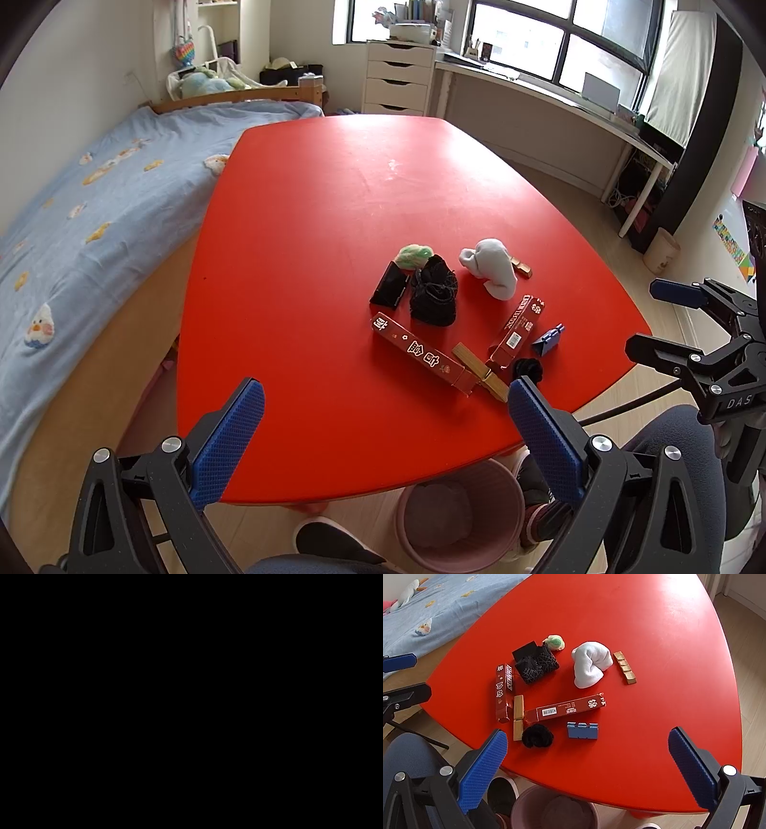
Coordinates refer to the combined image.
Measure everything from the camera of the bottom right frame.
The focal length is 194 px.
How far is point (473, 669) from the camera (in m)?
0.28
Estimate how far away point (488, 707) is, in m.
0.24
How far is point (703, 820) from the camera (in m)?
0.43
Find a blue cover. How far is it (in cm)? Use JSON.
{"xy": [467, 576], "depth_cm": 89.9}
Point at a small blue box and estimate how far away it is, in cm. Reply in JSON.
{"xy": [582, 731], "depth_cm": 19.6}
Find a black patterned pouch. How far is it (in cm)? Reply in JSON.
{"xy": [536, 664], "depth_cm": 24.7}
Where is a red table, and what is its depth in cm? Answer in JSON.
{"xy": [650, 623], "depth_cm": 32.9}
